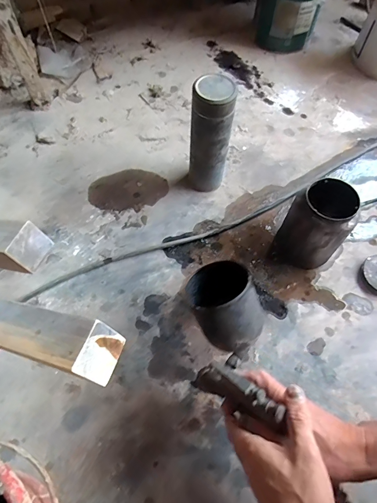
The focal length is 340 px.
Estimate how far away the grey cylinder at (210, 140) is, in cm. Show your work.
Opposite edges: (216, 73), (210, 191)
Actual size ~ 20.8 cm
Size in the image = sqrt((216 - 210)**2 + (191 - 73)**2) = 118 px
Depth = focal length * actual size / size in the image = 340 * 20.8 / 118 = 59.9 cm
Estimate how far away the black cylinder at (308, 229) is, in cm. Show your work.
Opposite edges: (341, 180), (295, 267)
Actual size ~ 16.5 cm
Size in the image = sqrt((341 - 295)**2 + (267 - 180)**2) = 98 px
Depth = focal length * actual size / size in the image = 340 * 16.5 / 98 = 57.2 cm
